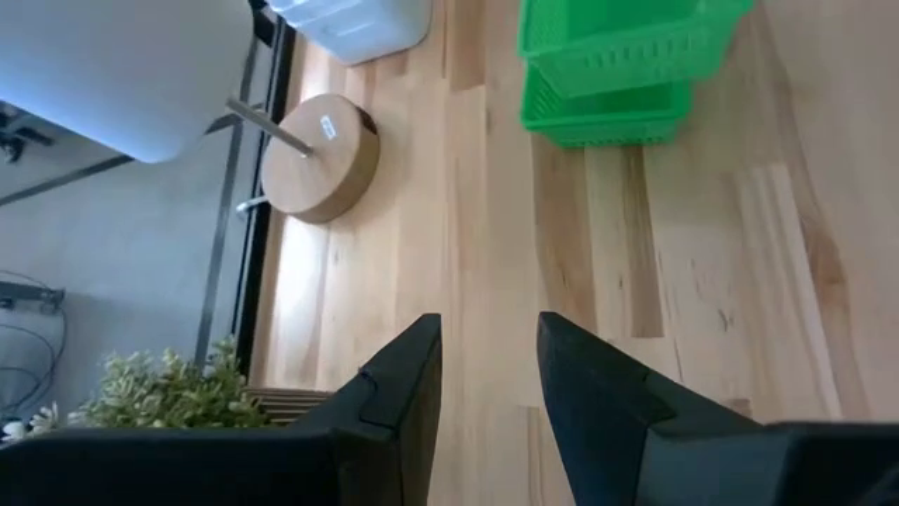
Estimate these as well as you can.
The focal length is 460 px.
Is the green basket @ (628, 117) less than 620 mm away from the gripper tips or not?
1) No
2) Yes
2
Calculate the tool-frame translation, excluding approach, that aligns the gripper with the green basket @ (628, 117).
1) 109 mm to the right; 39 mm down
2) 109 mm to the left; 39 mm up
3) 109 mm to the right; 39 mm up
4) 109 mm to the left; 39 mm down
3
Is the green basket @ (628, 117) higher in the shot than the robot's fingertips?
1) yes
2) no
1
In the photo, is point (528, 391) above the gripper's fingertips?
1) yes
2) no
2
